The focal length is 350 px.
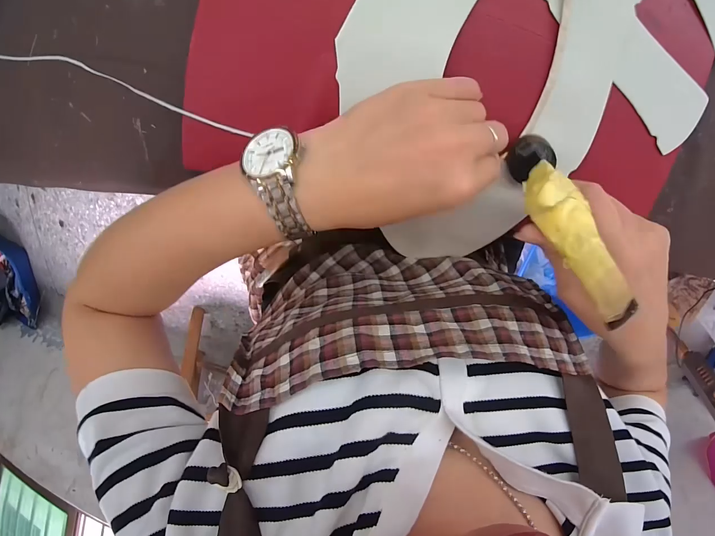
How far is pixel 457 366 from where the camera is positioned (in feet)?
0.65

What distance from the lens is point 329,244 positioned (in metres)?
0.31

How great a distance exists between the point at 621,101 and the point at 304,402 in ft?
0.97

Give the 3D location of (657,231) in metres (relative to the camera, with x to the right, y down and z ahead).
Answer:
(0.178, -0.021, 0.149)

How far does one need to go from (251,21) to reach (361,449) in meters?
0.26

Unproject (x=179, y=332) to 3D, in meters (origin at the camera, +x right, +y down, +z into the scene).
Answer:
(-0.760, 0.266, 1.304)

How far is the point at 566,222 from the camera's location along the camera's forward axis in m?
0.15

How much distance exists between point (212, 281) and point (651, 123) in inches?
50.41

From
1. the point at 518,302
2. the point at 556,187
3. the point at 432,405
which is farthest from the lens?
the point at 518,302

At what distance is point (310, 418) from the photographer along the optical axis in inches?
6.63

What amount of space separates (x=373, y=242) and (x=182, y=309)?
3.998 feet

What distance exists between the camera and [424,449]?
0.562 ft

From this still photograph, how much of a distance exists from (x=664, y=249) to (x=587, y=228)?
0.270 ft

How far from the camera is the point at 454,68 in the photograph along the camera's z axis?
18.4 cm

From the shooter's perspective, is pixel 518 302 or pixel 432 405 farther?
pixel 518 302

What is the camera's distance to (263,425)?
0.550 feet

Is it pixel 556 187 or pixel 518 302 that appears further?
pixel 518 302

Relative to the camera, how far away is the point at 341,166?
0.17m

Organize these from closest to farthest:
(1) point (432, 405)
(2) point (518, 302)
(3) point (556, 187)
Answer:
(3) point (556, 187)
(1) point (432, 405)
(2) point (518, 302)

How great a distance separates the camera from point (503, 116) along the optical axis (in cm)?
20.4

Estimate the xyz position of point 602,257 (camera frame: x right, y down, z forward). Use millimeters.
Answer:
(112, -4, 131)

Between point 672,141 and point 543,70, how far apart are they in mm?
149

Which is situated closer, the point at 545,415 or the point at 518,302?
the point at 545,415
